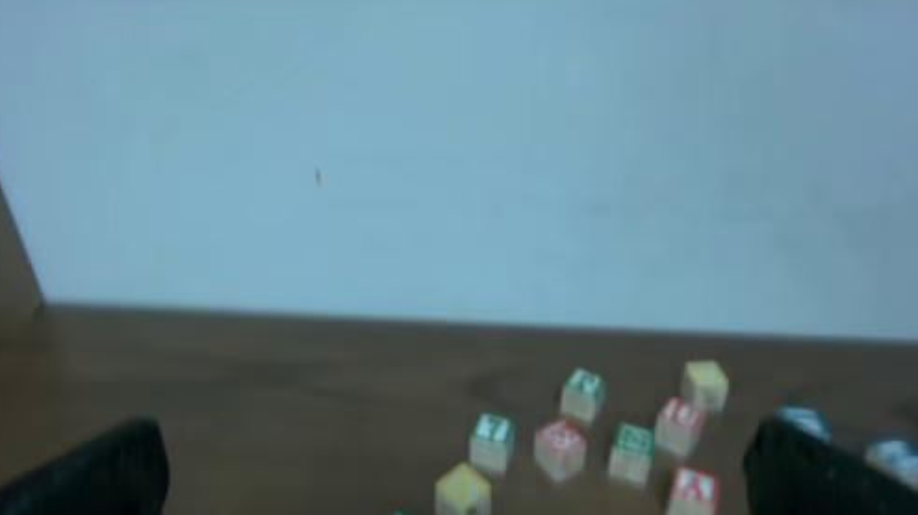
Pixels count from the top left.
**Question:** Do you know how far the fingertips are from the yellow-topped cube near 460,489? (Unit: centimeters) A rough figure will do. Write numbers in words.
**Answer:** thirty-seven centimetres

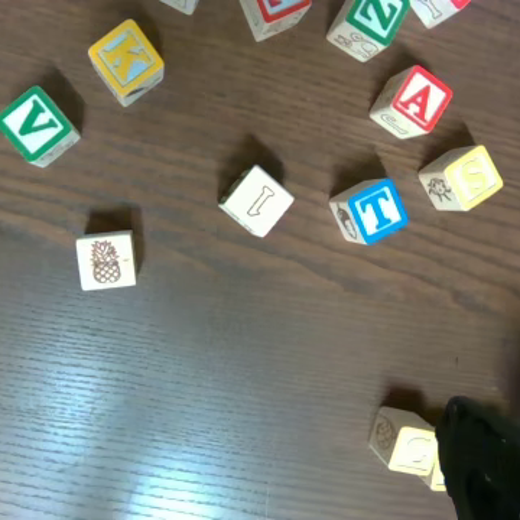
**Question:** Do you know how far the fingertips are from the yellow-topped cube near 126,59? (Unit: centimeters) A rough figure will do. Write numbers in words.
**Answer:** twenty-one centimetres

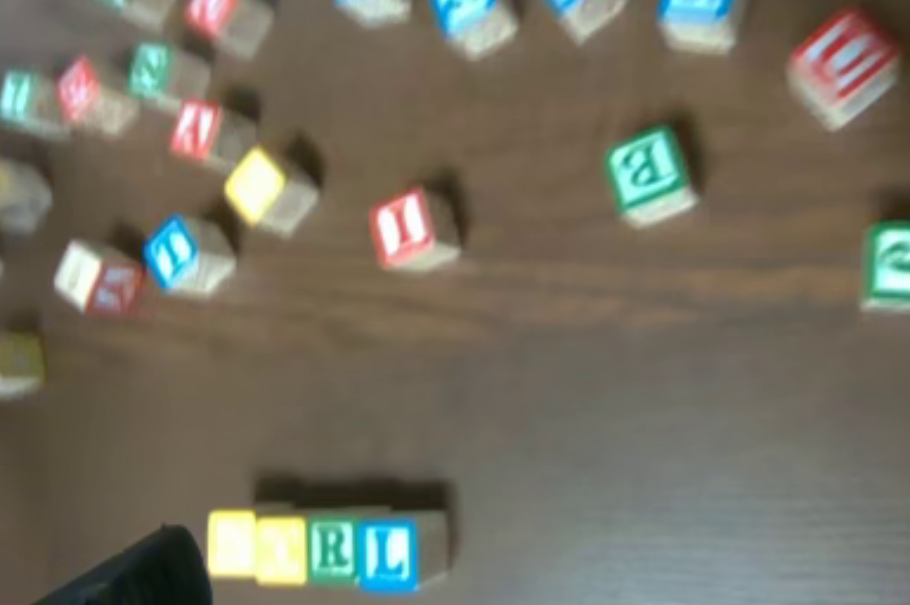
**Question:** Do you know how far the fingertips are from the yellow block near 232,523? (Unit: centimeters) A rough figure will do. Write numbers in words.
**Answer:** thirty-four centimetres

